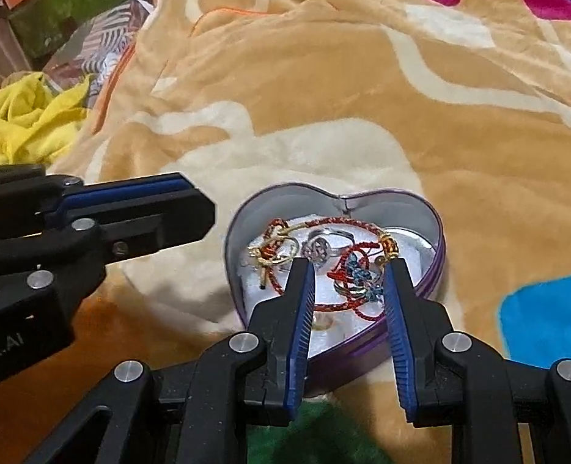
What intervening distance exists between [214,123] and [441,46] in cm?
19.0

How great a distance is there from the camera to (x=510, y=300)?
0.151 meters

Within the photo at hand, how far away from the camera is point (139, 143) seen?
0.270 meters

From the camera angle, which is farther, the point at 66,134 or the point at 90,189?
the point at 66,134

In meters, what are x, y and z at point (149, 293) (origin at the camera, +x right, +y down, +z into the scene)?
(-0.077, 0.036, 0.202)

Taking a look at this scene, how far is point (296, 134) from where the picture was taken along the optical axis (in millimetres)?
241

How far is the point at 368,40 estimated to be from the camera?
0.258 m

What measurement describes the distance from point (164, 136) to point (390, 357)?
0.225m

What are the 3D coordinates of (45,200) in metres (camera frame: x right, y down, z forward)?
(-0.088, -0.008, 0.117)

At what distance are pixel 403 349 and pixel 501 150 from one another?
17.4cm

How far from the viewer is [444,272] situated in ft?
0.558

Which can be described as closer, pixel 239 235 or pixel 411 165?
pixel 239 235

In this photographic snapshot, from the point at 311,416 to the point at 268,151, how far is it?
16.5 centimetres

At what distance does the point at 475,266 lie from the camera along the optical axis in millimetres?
166

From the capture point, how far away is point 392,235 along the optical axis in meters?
0.170

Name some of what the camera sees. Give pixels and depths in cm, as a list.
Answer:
- purple heart-shaped tin (432,263): 14.3 cm
- tan plush blanket (447,92): 22.4 cm

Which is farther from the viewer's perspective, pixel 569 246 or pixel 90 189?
pixel 569 246

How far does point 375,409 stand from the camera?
14.0 cm
